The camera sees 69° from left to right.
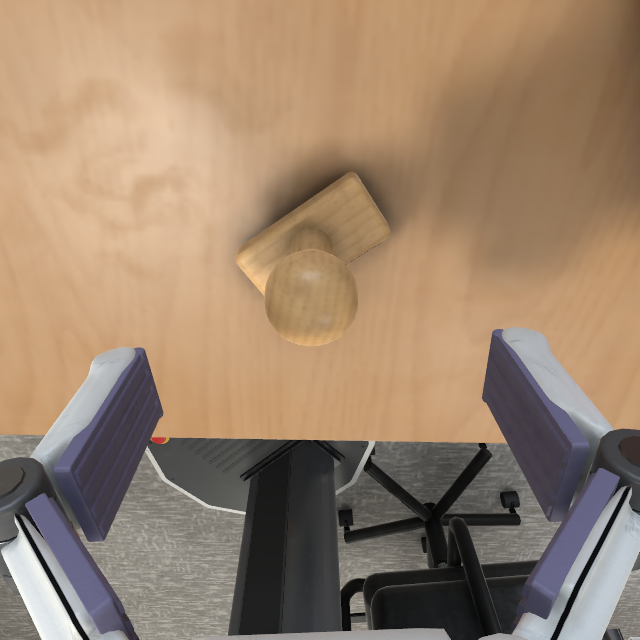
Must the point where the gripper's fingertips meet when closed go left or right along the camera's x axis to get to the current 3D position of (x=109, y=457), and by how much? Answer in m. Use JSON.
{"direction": "left", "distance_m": 0.048}

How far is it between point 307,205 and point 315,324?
0.067 meters

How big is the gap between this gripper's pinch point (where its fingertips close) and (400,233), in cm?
9.7

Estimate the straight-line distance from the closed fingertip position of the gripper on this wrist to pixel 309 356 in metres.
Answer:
0.107

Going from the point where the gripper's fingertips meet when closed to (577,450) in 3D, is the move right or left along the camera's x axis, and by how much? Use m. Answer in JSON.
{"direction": "right", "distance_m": 0.051}

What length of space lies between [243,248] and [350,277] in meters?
0.068

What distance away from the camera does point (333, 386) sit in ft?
0.828

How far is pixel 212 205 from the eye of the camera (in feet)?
0.658

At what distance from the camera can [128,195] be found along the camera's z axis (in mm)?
198

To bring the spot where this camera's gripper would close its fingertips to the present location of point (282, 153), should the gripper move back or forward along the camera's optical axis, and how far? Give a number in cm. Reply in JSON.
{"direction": "forward", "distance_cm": 5.4}

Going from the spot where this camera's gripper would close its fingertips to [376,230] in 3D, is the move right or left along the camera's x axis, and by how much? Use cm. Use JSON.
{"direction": "right", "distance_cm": 2.3}

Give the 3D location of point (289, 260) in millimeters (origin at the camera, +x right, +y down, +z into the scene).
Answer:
(-10, -19, 148)

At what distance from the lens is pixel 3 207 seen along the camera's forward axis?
0.656ft

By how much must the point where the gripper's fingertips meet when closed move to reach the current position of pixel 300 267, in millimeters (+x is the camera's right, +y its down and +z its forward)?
(-6, -31, 7)

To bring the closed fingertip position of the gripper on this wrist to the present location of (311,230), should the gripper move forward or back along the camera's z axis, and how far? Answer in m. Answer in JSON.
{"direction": "forward", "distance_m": 0.051}

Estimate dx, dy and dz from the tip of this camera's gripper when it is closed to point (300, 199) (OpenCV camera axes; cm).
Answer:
(-0.8, -6.7, 6.4)

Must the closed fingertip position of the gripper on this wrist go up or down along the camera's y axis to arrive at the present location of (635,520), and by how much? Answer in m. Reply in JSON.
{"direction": "down", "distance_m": 0.021}

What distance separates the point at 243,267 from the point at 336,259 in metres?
0.061

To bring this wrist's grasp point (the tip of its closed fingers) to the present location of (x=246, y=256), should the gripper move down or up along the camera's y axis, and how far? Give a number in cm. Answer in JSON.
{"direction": "up", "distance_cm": 4.2}

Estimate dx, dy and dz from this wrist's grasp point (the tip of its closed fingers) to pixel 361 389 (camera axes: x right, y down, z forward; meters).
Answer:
(0.023, 0.023, 0.118)
